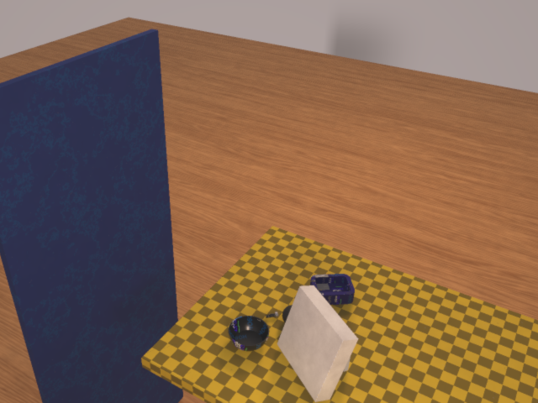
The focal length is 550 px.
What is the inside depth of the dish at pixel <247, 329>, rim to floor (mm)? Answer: 27 millimeters
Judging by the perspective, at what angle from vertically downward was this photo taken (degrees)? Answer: 57°
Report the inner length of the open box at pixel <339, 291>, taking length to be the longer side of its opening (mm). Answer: 70 millimeters
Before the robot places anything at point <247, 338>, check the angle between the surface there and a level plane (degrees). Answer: 0°
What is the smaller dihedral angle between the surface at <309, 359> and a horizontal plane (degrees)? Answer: 74°
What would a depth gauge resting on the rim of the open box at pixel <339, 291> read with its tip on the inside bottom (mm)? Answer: 20 millimeters
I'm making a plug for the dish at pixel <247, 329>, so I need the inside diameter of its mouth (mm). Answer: 77 millimeters
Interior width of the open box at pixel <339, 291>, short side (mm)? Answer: 50 millimeters
